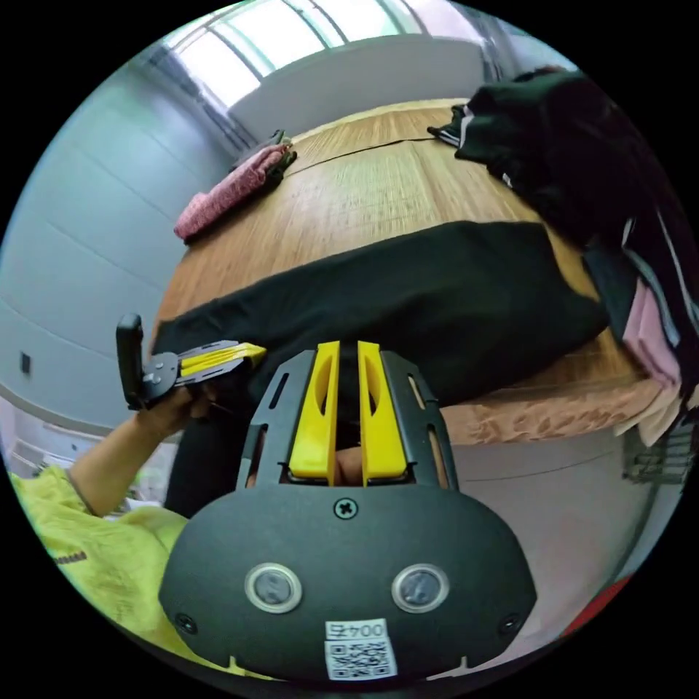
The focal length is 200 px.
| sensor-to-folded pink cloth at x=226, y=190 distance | 616 mm. |
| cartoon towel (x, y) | Not found. |
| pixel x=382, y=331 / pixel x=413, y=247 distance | 141 mm. |
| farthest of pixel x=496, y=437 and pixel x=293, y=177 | Pixel x=293, y=177. |
